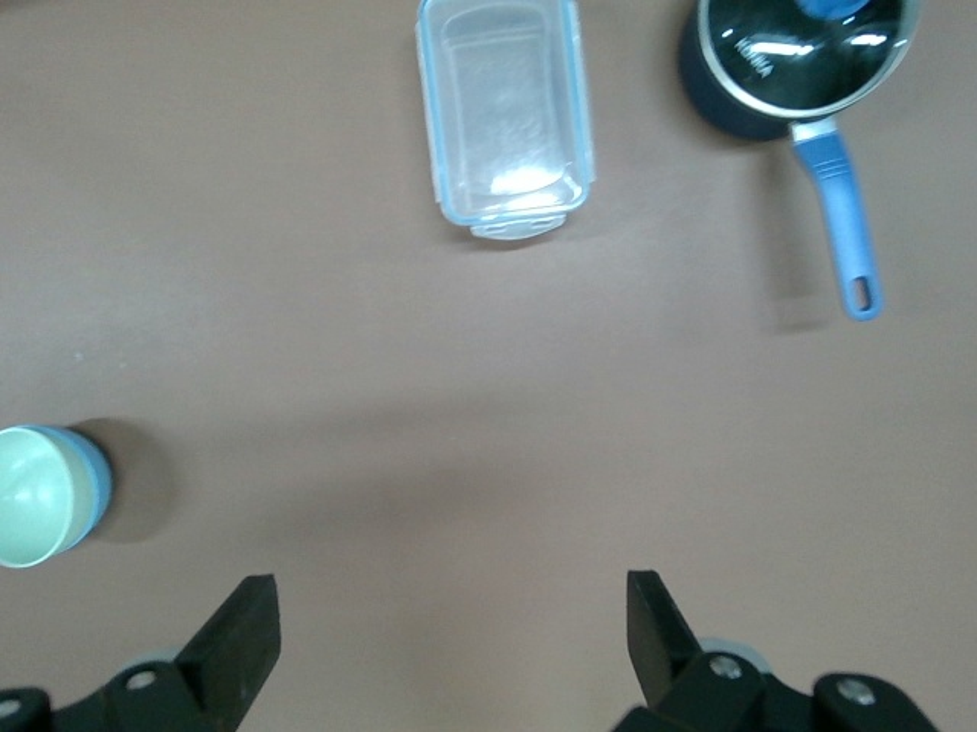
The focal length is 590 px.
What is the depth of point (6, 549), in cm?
59.3
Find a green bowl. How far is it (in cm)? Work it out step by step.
Pixel: (28, 497)
Edges: (56, 427), (56, 554)
Size in pixels = 554 - 427 = 127 px
Physical size ≈ 12.3 cm
Distance from the camera = focal length * physical size / size in pixels = 590 * 12.3 / 127 = 57.1 cm
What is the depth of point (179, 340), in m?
0.615
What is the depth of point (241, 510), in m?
0.631
